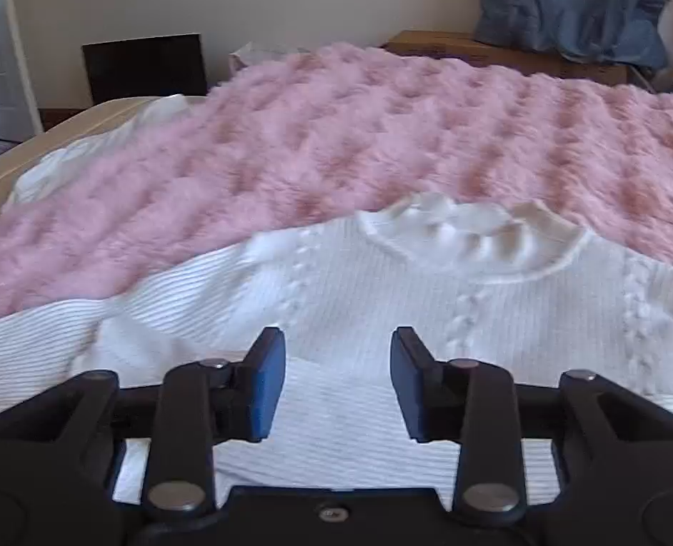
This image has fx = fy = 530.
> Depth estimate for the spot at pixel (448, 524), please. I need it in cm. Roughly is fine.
The camera is 6cm from the spot at pixel (448, 524).
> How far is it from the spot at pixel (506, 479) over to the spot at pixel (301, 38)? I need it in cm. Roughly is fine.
Close to 182cm.
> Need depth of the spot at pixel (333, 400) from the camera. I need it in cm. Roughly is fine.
26cm or so.
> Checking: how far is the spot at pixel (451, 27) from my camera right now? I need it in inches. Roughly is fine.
Close to 58in.
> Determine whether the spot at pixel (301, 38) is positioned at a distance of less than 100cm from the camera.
no
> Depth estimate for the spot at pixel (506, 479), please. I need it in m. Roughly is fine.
I'd estimate 0.06m.
